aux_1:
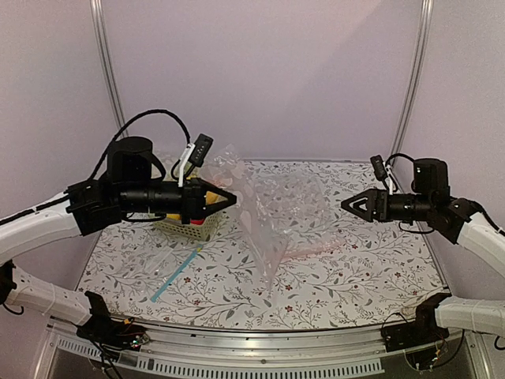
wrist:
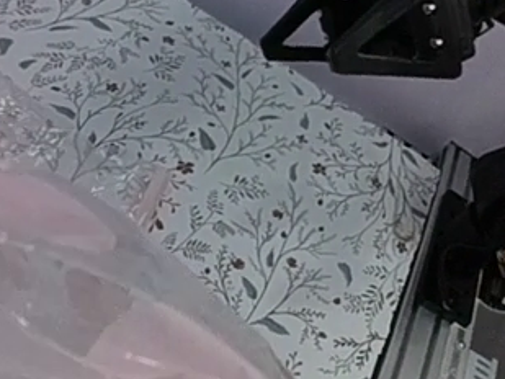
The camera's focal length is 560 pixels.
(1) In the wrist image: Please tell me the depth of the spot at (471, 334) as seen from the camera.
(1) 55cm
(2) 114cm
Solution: 1
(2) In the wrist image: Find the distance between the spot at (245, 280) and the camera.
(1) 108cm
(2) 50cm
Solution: 2
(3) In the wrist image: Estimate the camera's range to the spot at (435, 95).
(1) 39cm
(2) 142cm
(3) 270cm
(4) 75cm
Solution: 4
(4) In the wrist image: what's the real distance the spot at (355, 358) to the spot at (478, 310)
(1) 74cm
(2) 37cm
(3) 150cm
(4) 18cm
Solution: 4
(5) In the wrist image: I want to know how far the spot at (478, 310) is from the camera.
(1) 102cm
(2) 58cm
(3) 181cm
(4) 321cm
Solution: 2
